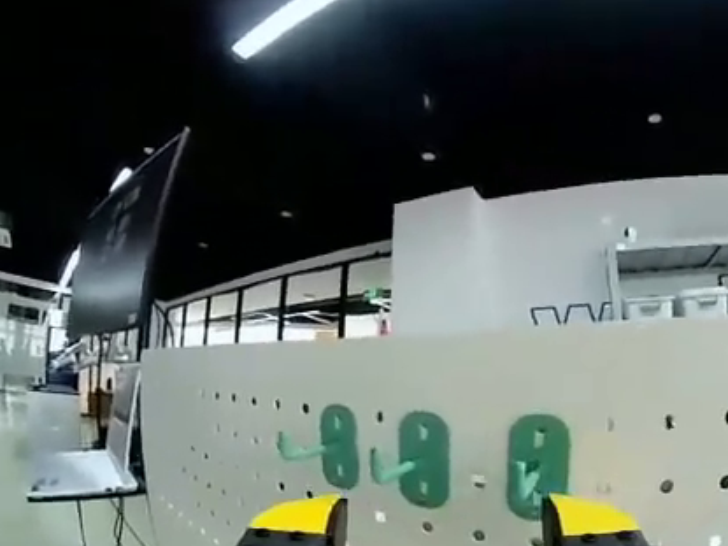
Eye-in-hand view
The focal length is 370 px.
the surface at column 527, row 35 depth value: 63 inches.
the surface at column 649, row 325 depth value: 4 inches.
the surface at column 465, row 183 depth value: 114 inches.
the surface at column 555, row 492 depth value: 4 inches.
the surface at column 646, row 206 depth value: 81 inches.
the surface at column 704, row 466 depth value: 3 inches.
